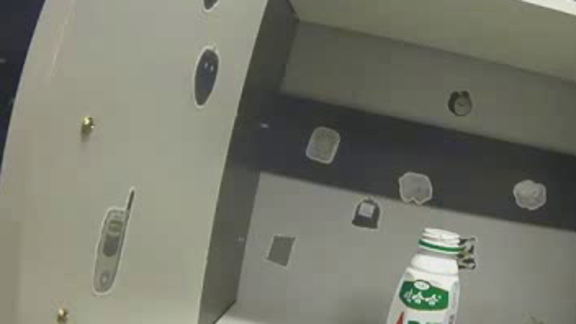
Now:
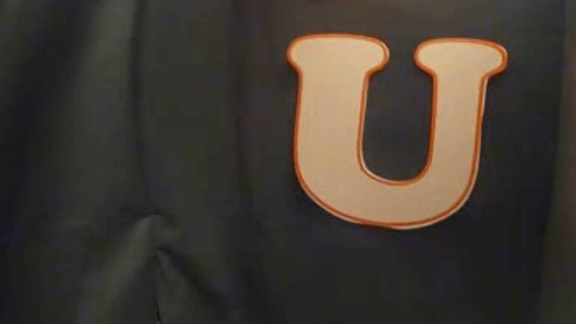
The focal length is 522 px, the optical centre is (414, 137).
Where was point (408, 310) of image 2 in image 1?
hidden
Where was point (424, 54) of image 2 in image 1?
hidden
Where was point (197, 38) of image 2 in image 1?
[2, 60]
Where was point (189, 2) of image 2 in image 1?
[2, 26]
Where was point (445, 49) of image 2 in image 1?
hidden
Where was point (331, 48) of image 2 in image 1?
hidden
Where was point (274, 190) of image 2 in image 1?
hidden
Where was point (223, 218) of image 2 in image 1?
hidden
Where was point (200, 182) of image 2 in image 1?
out of view
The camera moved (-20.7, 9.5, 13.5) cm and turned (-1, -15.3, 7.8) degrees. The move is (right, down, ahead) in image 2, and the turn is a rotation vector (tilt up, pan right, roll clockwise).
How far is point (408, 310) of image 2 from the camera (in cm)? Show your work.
Same point in image 1: hidden, so can't triangulate
Depth ≈ 77.0 cm
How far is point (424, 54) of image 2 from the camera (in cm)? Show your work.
Same point in image 1: hidden, so can't triangulate
Depth ≈ 74.3 cm
